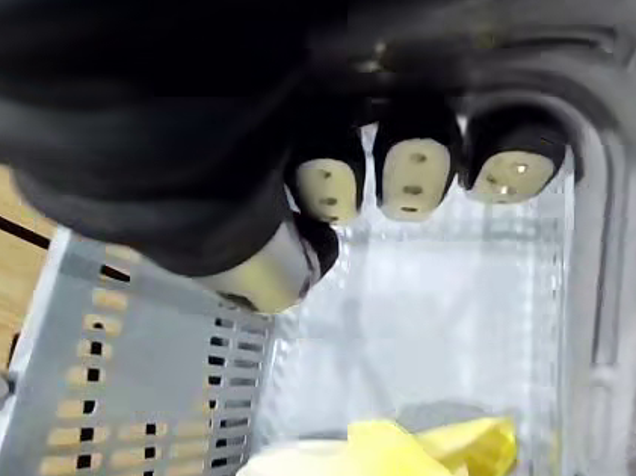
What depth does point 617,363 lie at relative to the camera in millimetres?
80

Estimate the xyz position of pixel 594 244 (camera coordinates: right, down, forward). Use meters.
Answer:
(0.046, 0.001, 0.075)

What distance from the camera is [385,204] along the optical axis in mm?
97

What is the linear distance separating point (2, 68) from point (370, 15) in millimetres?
43

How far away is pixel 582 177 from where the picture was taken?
72 millimetres

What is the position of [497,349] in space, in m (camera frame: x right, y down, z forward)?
(0.114, 0.071, 0.285)

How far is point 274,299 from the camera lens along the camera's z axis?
0.333 feet

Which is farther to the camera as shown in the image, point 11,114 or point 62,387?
point 62,387

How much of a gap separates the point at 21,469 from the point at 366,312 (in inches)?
8.39

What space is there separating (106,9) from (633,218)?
0.077 m

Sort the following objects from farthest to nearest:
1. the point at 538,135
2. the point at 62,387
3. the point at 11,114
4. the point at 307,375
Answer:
the point at 307,375
the point at 62,387
the point at 538,135
the point at 11,114

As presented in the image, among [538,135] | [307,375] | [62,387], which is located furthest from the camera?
[307,375]

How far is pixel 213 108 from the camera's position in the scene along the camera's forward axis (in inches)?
2.20

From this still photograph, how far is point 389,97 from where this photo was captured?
75mm

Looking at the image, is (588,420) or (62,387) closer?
(588,420)

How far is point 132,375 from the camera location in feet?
0.815

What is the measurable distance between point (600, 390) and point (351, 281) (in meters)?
0.262

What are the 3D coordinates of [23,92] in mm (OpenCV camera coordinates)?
(-30, -15, 48)

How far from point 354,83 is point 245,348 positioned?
0.276m

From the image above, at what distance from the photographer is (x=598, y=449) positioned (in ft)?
0.290

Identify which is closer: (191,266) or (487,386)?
(191,266)

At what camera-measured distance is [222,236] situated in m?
0.072

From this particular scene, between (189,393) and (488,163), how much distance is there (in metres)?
0.251
